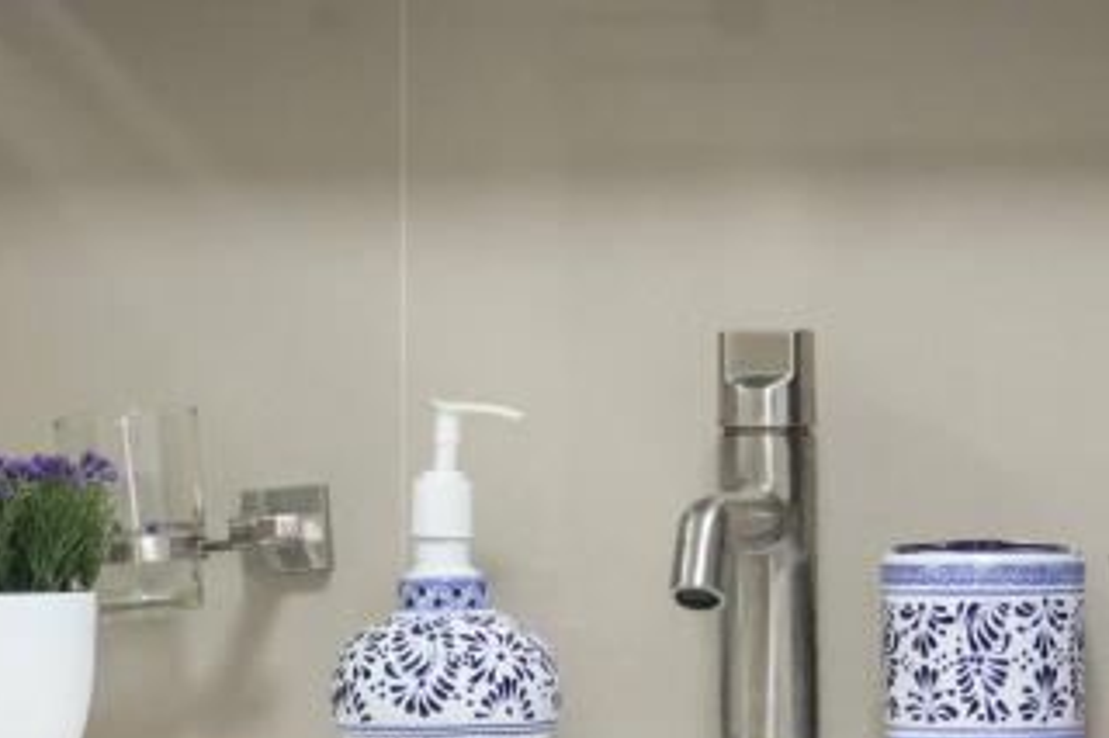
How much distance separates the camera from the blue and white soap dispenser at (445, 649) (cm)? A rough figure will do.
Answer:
Around 186 cm.
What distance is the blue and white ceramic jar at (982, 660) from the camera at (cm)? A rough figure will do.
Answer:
Approximately 185 cm.
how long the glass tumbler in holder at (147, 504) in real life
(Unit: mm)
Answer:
About 99 mm, I think.
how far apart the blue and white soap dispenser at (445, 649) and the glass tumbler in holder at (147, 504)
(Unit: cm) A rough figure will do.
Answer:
roughly 19 cm
